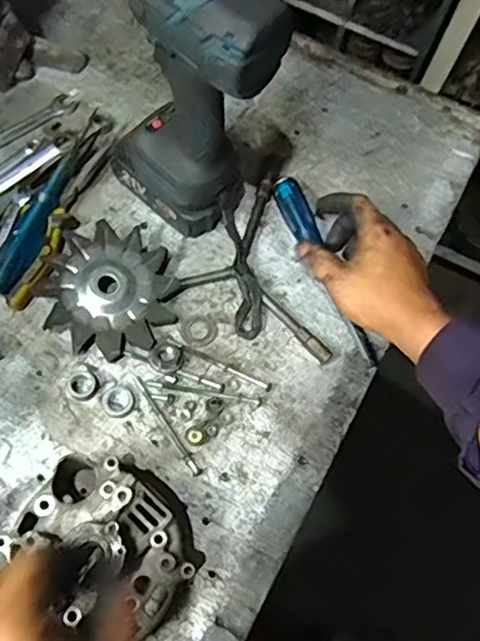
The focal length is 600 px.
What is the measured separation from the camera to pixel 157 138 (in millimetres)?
518

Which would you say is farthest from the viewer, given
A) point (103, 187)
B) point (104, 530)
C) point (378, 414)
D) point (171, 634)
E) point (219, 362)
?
point (378, 414)

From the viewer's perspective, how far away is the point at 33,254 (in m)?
0.529

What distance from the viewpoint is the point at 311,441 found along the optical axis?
50.7cm

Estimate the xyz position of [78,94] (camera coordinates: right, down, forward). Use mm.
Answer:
(-170, -235, 628)

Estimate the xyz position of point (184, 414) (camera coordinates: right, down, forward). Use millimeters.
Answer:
(-48, 81, 502)

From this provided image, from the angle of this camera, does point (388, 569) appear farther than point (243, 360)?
Yes

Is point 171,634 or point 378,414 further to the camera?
point 378,414

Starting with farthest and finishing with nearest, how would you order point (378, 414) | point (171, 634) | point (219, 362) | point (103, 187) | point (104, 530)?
point (378, 414), point (103, 187), point (219, 362), point (171, 634), point (104, 530)

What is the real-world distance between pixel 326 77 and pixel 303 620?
3.622ft

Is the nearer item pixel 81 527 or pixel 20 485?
pixel 81 527

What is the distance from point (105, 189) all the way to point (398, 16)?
99.8cm

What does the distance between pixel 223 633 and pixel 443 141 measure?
52.2 centimetres

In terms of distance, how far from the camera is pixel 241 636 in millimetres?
441

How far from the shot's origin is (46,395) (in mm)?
498

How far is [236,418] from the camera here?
1.662 feet

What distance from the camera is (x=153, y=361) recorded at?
510 millimetres

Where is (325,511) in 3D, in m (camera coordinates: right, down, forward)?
(0.189, 0.424, 1.316)

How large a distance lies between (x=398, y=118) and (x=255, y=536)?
0.457 m

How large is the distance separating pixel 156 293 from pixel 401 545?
0.998 meters

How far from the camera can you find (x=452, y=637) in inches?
47.74

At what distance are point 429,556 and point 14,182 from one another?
1.123m

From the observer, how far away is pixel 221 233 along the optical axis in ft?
1.897
